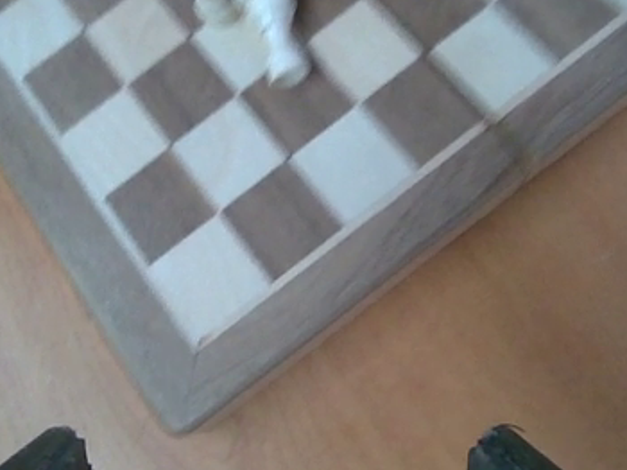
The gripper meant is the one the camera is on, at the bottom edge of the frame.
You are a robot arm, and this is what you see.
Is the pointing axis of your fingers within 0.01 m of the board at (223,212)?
No
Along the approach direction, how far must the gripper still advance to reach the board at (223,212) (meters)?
0.143 m
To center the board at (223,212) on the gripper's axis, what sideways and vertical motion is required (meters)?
0.019 m to the left, then 0.030 m down
